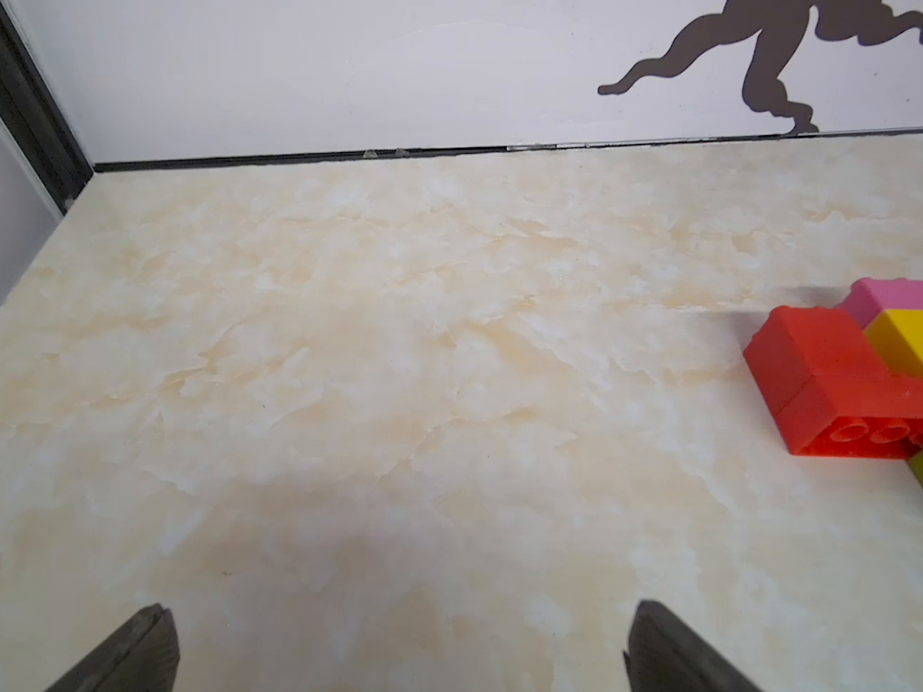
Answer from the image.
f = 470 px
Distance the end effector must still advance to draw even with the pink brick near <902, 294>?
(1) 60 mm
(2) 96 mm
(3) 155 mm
(3)
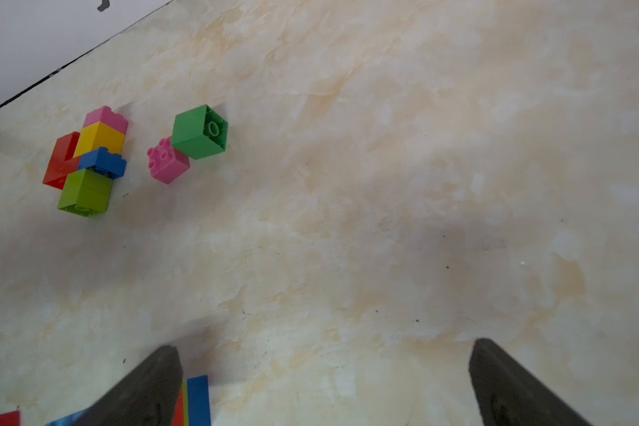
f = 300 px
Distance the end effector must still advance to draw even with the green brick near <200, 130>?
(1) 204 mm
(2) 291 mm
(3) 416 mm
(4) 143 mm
(1)
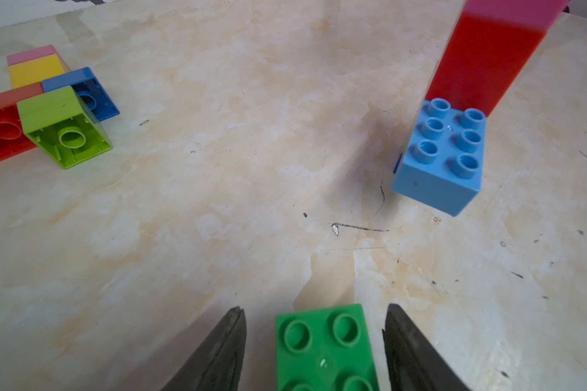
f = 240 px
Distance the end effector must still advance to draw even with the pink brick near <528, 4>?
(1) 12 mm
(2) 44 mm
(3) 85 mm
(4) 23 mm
(2)
